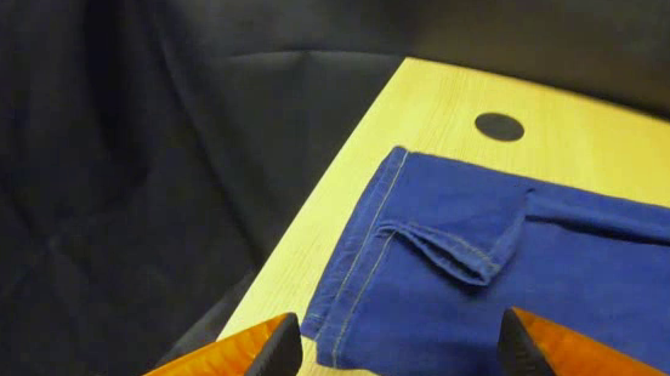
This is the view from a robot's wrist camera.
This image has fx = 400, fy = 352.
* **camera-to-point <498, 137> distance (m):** 0.370
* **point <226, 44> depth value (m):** 0.534
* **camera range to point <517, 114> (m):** 0.400
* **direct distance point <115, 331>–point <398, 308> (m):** 0.533
